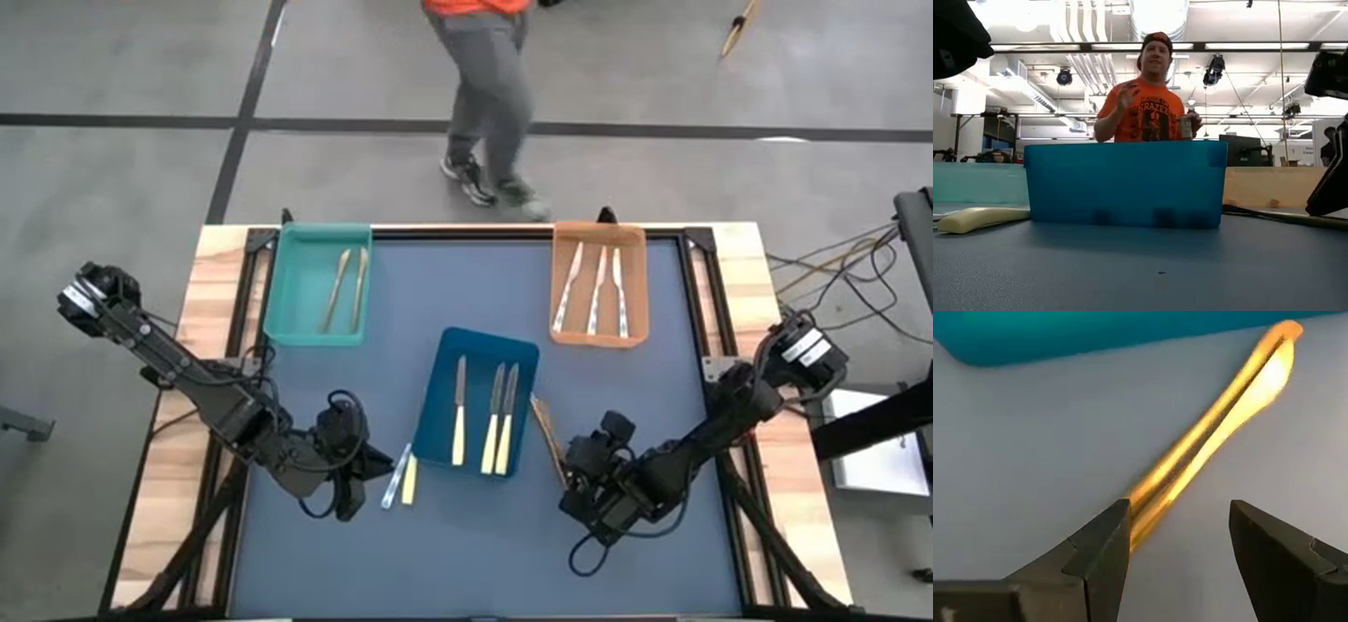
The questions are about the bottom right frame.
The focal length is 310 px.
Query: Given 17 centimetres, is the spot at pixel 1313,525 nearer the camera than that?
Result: yes
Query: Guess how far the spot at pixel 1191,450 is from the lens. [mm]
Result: The spot at pixel 1191,450 is at a depth of 132 millimetres.
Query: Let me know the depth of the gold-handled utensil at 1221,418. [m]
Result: From the lens, the gold-handled utensil at 1221,418 is about 0.137 metres away.
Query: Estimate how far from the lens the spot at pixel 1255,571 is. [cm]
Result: The range from the camera to the spot at pixel 1255,571 is 8.6 centimetres.
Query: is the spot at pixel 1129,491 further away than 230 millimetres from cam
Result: no
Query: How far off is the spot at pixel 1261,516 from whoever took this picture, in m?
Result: The distance between the lens and the spot at pixel 1261,516 is 0.090 metres.
